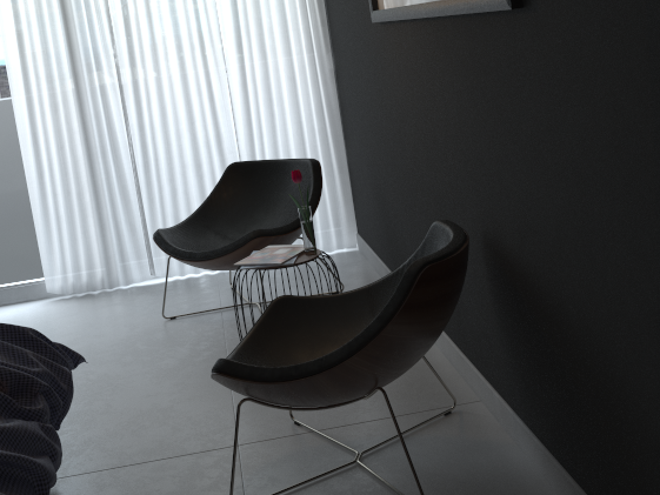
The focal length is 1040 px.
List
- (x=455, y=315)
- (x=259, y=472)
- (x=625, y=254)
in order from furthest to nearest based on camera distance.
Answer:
1. (x=455, y=315)
2. (x=259, y=472)
3. (x=625, y=254)

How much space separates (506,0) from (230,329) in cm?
279

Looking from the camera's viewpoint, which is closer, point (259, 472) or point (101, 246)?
point (259, 472)

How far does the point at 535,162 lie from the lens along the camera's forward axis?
8.62ft

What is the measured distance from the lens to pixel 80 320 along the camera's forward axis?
5.51 m

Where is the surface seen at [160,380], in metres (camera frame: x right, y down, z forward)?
(-0.70, 0.55, 4.37)

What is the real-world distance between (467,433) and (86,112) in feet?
11.0

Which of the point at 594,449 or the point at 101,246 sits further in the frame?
the point at 101,246

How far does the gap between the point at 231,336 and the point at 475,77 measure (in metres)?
2.21

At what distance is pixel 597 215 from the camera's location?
2.27m

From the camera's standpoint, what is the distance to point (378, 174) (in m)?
5.10

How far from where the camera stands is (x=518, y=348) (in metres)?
3.11

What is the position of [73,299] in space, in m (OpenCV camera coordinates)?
(-1.48, 0.29, 6.01)

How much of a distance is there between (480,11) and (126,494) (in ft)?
6.04

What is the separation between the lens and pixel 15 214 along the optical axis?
6.06 meters

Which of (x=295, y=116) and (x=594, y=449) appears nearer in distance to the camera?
(x=594, y=449)

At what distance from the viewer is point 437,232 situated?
3337 millimetres

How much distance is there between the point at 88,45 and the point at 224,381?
133 inches

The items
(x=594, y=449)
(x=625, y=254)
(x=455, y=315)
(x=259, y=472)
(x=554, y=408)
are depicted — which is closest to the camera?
(x=625, y=254)

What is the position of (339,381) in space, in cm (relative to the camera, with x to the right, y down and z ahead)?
(3, 37, 290)

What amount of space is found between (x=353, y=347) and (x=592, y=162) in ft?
2.98

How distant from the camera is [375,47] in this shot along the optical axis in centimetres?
458

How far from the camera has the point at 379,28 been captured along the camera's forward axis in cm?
442
